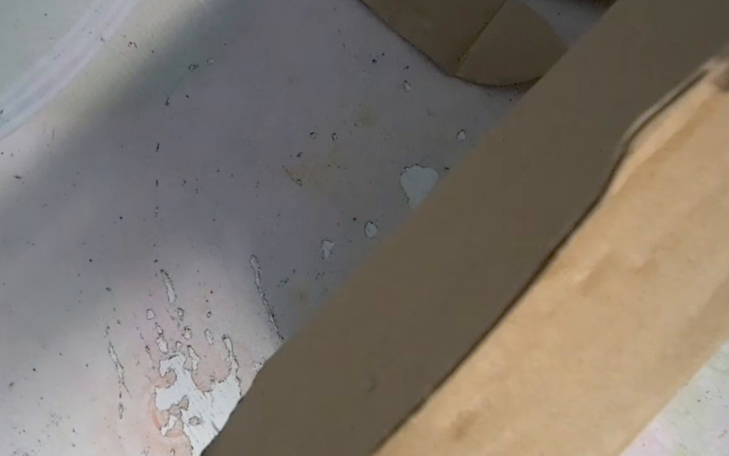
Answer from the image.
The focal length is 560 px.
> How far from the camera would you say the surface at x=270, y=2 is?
29.4 cm.
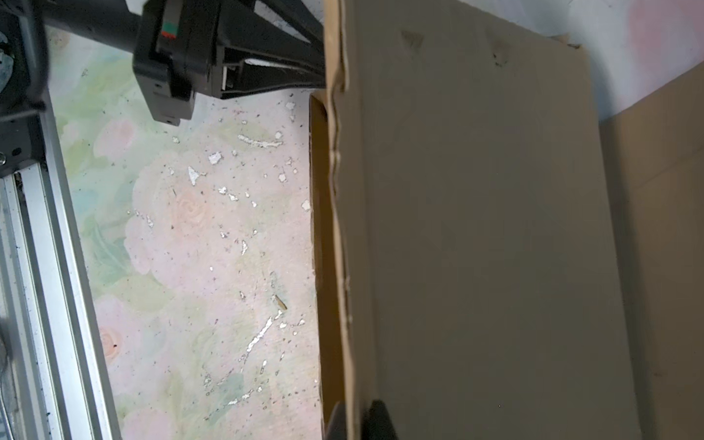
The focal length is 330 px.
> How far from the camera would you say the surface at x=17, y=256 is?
31.2 cm.
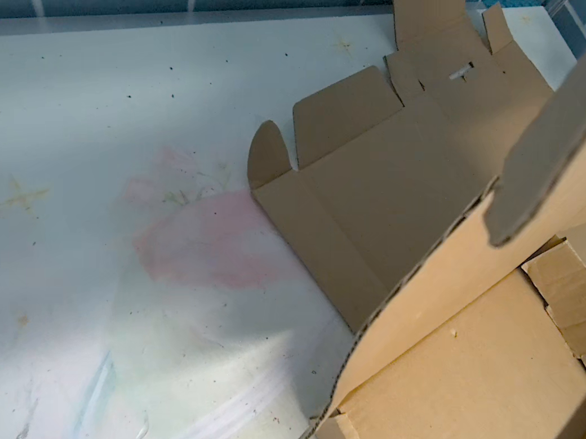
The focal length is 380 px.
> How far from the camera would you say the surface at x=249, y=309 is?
27.3 cm.
